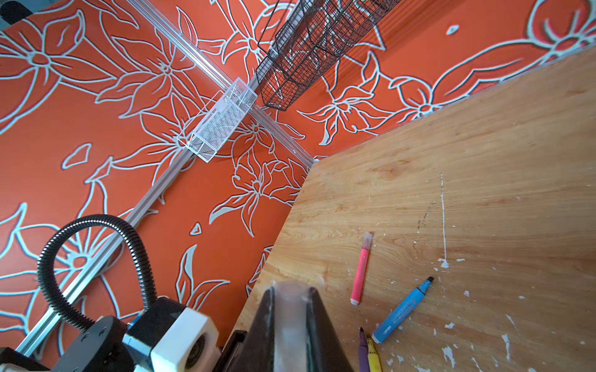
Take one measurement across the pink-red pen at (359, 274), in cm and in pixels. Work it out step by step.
Actual size ≈ 13.5 cm
Edges: (354, 304), (368, 232)
Size in the image = √((368 - 354)² + (304 - 232)²) = 73 px
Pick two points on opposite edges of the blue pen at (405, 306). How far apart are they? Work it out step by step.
Actual size ≈ 12.3 cm
Edges: (374, 340), (433, 278)
Size in the image = √((433 - 374)² + (340 - 278)²) = 86 px
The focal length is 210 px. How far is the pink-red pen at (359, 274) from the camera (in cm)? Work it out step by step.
Depth = focal length · actual size / size in the image = 210 · 13.5 / 73 = 38.8 cm
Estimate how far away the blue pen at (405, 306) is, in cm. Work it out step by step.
Depth = focal length · actual size / size in the image = 210 · 12.3 / 86 = 30.0 cm
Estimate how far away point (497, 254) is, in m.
0.269
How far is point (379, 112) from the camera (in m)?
0.630
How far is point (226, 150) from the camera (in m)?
0.795
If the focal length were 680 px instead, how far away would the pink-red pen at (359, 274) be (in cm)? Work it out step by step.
Depth = focal length · actual size / size in the image = 680 · 13.5 / 73 = 125.8 cm
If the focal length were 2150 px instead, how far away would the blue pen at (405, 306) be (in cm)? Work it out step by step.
Depth = focal length · actual size / size in the image = 2150 · 12.3 / 86 = 307.5 cm
